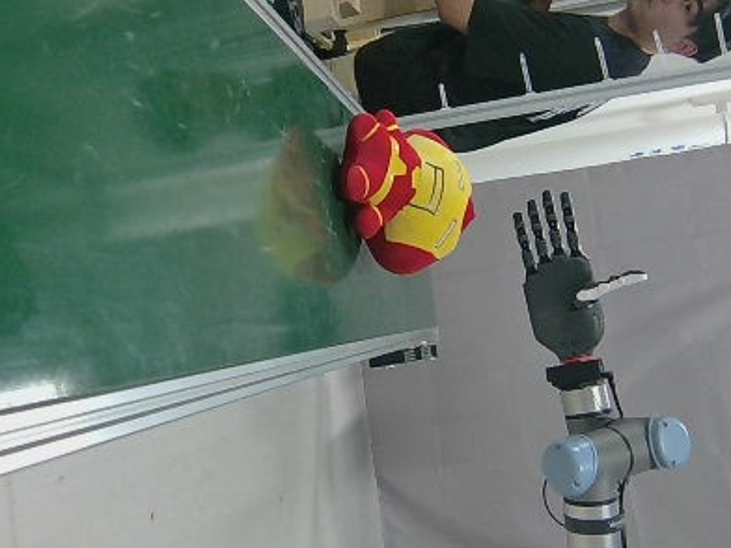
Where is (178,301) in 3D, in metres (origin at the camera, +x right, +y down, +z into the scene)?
(-0.089, 0.013, 0.410)

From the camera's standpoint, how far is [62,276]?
309mm

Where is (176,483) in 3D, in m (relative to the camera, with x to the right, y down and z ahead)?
(-0.184, 0.204, 0.846)

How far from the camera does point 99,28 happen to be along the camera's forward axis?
1.195 ft

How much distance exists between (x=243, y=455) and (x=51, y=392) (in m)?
0.758

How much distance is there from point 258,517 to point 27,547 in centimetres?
46.5

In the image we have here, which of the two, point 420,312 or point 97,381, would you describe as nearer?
point 97,381

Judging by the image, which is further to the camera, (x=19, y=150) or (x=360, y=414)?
(x=360, y=414)

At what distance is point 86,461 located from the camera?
0.697 metres

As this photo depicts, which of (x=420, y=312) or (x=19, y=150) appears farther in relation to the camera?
(x=420, y=312)

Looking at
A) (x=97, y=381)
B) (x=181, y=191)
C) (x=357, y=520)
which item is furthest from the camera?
(x=357, y=520)

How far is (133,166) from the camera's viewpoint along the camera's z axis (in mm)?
378

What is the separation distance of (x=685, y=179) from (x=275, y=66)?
3.898 ft

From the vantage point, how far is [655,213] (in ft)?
5.351

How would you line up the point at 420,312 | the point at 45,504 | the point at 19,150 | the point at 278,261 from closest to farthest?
the point at 19,150 → the point at 278,261 → the point at 45,504 → the point at 420,312

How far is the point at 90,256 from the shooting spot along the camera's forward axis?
0.331m

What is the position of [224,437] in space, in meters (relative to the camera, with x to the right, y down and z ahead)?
(-0.159, 0.184, 0.979)

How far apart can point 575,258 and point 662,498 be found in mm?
591

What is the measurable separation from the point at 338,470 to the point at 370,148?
2.585 ft

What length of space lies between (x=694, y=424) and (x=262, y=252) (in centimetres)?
130.2

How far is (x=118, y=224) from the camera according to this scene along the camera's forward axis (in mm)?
357

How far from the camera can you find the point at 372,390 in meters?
1.764

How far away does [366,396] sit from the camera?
5.798 ft
